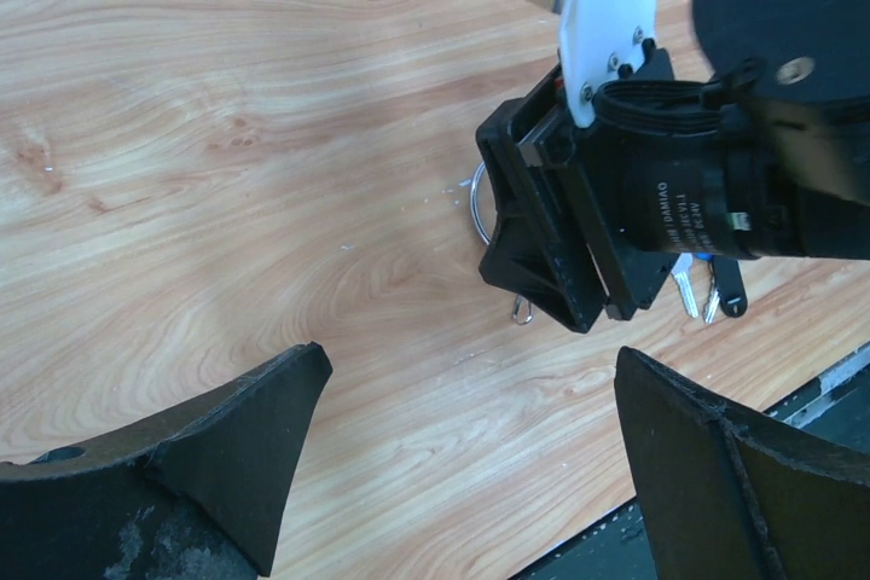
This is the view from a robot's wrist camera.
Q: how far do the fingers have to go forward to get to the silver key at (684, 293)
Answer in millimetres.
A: Something like 137 millimetres.
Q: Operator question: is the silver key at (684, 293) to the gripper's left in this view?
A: No
